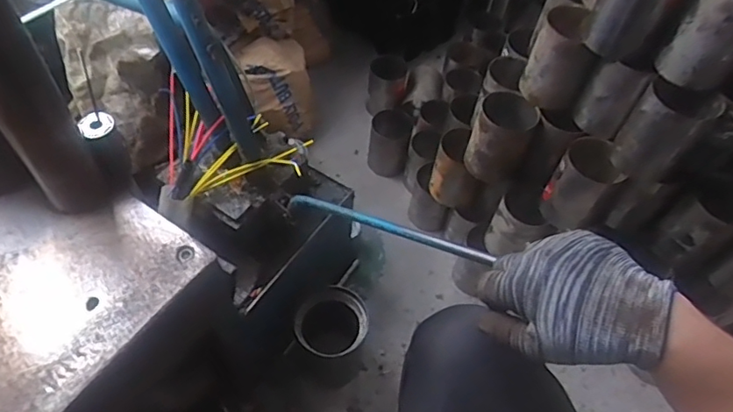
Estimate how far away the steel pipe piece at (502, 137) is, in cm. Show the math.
Endpoints: (517, 93), (479, 179)
True size ≈ 15.9 cm
Size in the image = √((517 - 479)² + (179 - 93)²) = 94 px
Focal length ≈ 530 px
Depth = focal length · true size / size in the image = 530 · 15.9 / 94 = 89.6 cm
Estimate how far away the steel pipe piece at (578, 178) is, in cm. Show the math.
Endpoints: (610, 142), (553, 225)
True size ≈ 15.8 cm
Size in the image = √((610 - 553)² + (225 - 142)²) = 101 px
Depth = focal length · true size / size in the image = 530 · 15.8 / 101 = 82.9 cm
